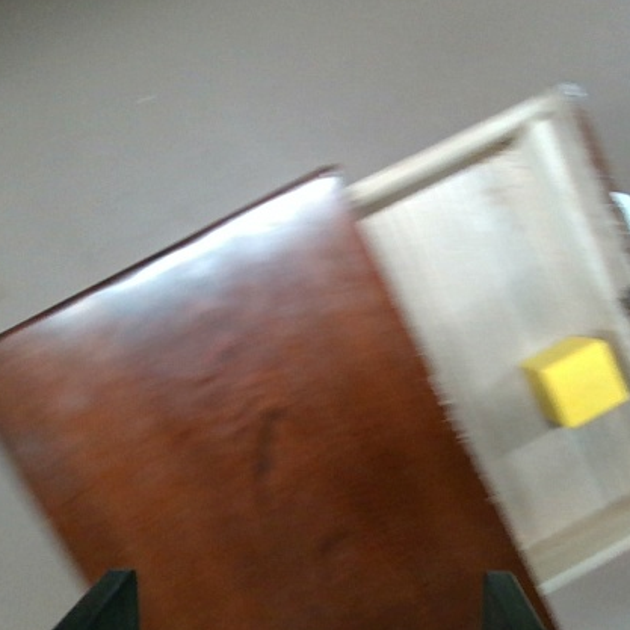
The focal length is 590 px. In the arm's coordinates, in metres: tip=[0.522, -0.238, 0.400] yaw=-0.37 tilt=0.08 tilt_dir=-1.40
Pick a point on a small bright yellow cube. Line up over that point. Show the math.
Small bright yellow cube: pixel (576, 376)
Where the gripper would land: (317, 415)
Offset right in the image ≈ 0.185 m
Offset up in the image ≈ 0.011 m
Image right, in the arm's axes = (cos(yaw), sin(yaw)) = (cos(-0.37), sin(-0.37)) = (0.932, -0.362)
Image up, in the arm's axes = (-sin(yaw), cos(yaw)) = (0.362, 0.932)
Move = offset right × image right + offset up × image up = 0.185 × (0.932, -0.362) + 0.011 × (0.362, 0.932) = (0.176, -0.057) m
New position = tip + move = (0.522, -0.238) + (0.176, -0.057) = (0.698, -0.295) m
Length of the move = √(0.176² + (-0.057)²) = 0.185 m
Lined up before moving (within 0.02 m)? 0.185 ≥ 0.02, so no
